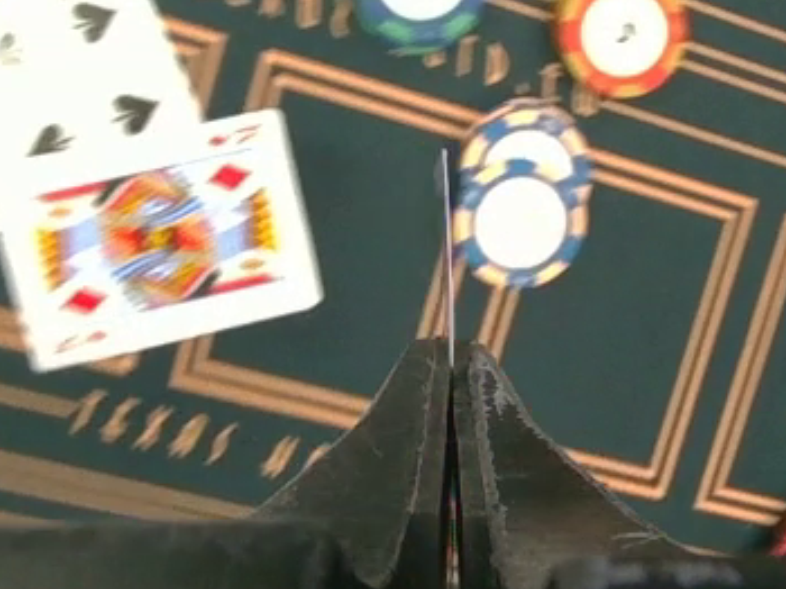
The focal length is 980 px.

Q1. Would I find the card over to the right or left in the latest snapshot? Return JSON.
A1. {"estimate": "left"}

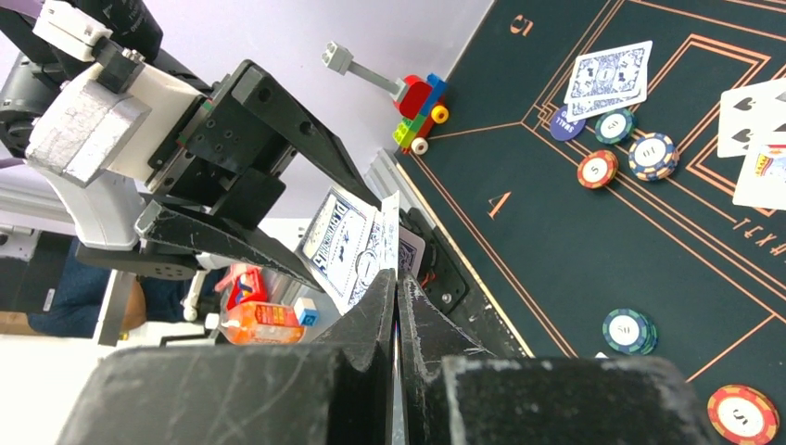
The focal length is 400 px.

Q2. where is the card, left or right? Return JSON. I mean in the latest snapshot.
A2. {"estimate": "right"}

